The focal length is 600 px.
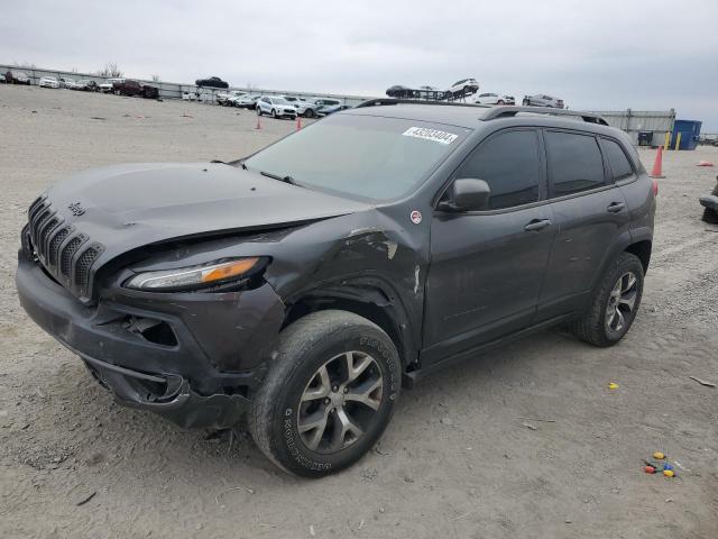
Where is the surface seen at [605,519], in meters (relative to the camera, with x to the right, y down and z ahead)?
(1.18, 1.20, 2.90)

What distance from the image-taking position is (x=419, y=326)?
3312 millimetres

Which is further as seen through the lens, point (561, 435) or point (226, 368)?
point (561, 435)

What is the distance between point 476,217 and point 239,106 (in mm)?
47619

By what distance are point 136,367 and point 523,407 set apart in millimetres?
2513

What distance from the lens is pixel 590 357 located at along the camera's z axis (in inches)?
190

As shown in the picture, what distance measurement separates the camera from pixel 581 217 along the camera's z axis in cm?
424

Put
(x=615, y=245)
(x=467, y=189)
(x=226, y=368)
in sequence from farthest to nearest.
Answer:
1. (x=615, y=245)
2. (x=467, y=189)
3. (x=226, y=368)

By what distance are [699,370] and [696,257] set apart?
3.96 m

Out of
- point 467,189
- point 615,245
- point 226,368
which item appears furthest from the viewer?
point 615,245

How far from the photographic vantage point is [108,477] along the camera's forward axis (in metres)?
2.90

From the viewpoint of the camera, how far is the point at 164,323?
8.46 feet

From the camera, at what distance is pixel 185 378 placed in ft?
8.29

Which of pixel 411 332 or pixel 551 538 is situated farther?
pixel 411 332

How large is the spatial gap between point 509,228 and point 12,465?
2957 mm

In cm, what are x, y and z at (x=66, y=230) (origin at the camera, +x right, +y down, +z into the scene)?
(-138, -18, 284)

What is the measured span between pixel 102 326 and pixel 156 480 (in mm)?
858

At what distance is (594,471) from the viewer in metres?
3.28

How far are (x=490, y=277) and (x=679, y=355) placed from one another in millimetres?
2351

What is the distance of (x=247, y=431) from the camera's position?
132 inches

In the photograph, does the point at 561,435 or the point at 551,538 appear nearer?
the point at 551,538

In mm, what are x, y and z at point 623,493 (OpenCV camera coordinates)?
(1355, 1147, 3098)

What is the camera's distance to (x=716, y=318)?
19.1 feet
